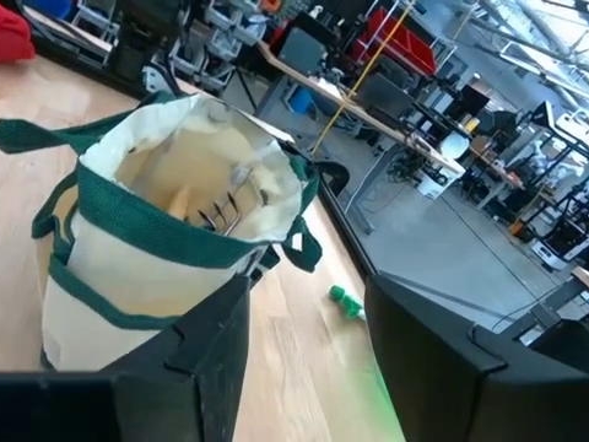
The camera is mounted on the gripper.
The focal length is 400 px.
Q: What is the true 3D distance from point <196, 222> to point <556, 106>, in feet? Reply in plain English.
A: Straight line: 19.9 ft.
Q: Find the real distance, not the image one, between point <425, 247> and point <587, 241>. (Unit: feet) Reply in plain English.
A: About 9.0 ft.
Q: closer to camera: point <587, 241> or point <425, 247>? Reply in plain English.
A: Pretty sure it's point <425, 247>.
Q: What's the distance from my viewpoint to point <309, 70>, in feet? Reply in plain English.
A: Its depth is about 7.4 ft.
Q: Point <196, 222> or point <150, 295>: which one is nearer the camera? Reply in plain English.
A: Point <150, 295> is the nearer one.
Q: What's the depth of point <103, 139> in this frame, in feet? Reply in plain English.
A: Around 0.6 ft.
